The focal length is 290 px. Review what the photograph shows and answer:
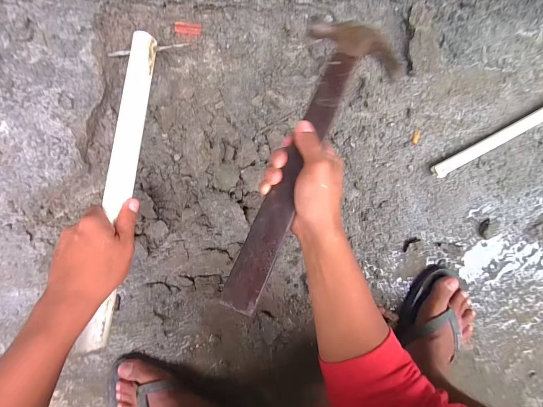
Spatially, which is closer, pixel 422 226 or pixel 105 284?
pixel 105 284

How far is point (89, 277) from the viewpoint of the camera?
29.1cm

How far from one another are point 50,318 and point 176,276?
240 mm

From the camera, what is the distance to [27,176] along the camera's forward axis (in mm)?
460

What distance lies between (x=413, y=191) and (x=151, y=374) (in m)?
0.552

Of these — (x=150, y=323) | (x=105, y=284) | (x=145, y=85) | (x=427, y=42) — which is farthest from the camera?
(x=150, y=323)

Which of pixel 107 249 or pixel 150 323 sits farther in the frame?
pixel 150 323

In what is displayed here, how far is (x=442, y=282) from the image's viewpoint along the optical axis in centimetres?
50.6

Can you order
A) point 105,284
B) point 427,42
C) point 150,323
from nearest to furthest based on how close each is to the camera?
1. point 105,284
2. point 427,42
3. point 150,323

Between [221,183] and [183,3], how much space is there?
0.900ft

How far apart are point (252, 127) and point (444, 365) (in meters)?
0.492

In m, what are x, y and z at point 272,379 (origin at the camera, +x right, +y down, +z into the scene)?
(0.003, 0.321, 0.533)

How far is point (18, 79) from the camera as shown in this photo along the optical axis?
428 millimetres

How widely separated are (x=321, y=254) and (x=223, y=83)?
1.107 ft

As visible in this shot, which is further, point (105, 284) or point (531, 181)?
point (531, 181)

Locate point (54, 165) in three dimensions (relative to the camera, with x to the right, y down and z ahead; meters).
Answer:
(-0.340, -0.059, 0.459)

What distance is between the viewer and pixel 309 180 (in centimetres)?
29.5

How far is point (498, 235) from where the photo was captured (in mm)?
530

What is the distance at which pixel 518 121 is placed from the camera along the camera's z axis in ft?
1.690

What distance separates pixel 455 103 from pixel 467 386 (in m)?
0.526

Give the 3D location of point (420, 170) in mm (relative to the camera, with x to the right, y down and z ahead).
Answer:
(261, -58, 513)

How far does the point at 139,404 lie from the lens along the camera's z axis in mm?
478

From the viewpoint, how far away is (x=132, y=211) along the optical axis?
362mm
